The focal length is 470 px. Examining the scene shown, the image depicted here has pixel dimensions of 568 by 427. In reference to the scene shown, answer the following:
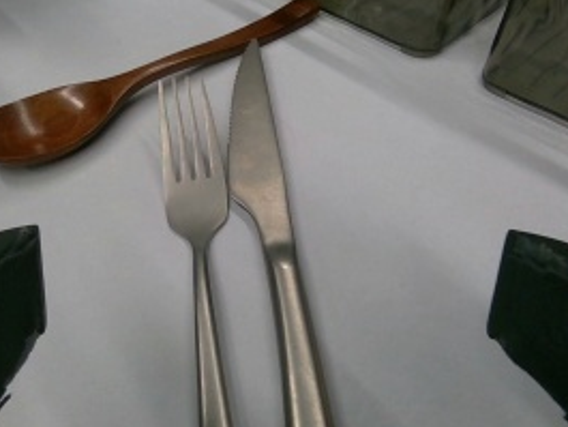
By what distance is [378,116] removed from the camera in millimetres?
196

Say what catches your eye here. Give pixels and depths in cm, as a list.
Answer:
- fork (193,194): 17.2 cm

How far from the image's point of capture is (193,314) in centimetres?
14.5

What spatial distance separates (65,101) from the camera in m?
0.191

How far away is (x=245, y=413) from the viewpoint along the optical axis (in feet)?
0.417

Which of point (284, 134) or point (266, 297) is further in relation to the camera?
point (284, 134)

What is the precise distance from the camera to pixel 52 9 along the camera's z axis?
26.3cm

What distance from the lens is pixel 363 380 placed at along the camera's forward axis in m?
0.133

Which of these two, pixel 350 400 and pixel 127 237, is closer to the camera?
pixel 350 400

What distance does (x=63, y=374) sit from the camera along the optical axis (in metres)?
0.133

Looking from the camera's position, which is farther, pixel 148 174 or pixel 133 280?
pixel 148 174

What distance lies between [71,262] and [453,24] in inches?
7.50

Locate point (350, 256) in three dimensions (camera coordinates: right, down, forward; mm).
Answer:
(21, 14, 156)

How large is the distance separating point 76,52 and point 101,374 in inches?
7.00

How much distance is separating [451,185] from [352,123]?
46 millimetres

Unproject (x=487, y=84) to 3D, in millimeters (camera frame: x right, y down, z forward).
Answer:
(83, -54, 205)

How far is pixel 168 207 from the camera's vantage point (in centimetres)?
16.9

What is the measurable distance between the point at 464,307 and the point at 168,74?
153 millimetres
